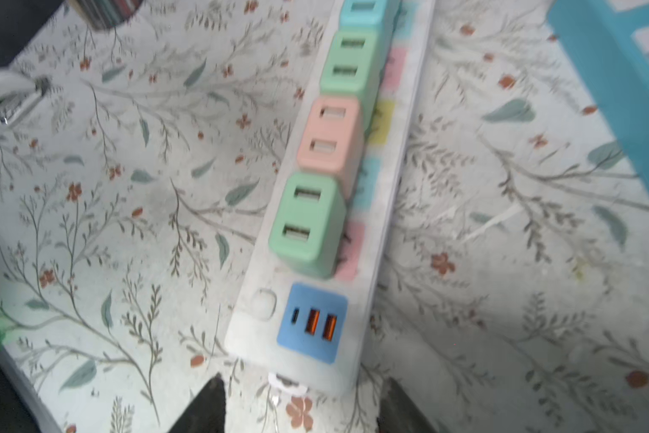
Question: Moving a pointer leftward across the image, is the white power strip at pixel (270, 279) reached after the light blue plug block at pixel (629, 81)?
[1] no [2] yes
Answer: 2

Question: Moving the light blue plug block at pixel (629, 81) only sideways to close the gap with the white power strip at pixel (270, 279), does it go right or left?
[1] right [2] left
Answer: 2

